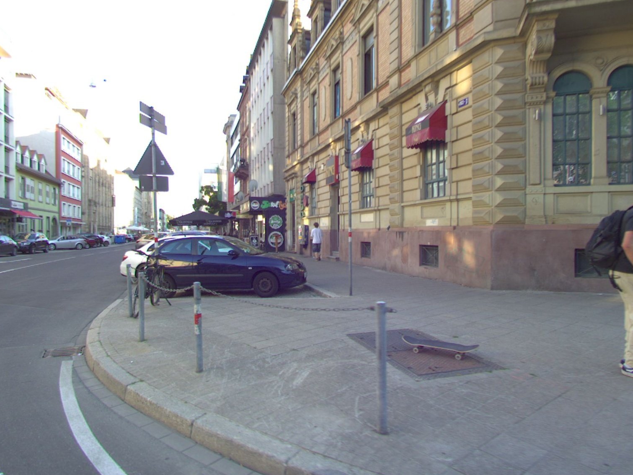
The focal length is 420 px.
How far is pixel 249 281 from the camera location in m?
9.35

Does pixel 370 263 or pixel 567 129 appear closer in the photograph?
pixel 567 129

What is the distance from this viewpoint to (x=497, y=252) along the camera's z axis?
8780mm

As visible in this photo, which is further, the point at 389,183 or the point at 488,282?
the point at 389,183

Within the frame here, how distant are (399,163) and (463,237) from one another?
3.69 meters

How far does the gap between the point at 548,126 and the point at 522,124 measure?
487mm

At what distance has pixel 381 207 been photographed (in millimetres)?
13923

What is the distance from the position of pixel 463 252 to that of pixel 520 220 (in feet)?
4.65

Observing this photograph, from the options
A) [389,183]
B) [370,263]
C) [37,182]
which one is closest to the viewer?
[389,183]

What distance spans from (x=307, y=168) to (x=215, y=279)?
1395 cm

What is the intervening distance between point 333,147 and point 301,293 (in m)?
9.98

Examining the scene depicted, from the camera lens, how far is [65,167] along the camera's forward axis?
187ft

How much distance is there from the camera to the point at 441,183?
1088 centimetres

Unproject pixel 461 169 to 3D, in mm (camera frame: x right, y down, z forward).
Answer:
(3373, -1551, 9974)

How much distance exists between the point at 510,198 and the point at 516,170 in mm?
550

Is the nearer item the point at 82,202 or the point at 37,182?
the point at 37,182

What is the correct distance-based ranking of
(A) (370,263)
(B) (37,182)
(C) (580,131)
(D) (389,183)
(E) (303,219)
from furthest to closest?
(B) (37,182)
(E) (303,219)
(A) (370,263)
(D) (389,183)
(C) (580,131)

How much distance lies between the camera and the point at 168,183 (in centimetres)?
860

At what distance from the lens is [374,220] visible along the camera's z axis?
14509 millimetres

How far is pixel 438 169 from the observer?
10980 millimetres

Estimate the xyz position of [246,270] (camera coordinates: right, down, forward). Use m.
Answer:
(-1.56, 0.72, 9.32)

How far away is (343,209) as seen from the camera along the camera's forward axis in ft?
57.0

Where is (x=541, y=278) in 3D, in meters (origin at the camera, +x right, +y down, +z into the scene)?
(4.42, 0.77, 8.54)
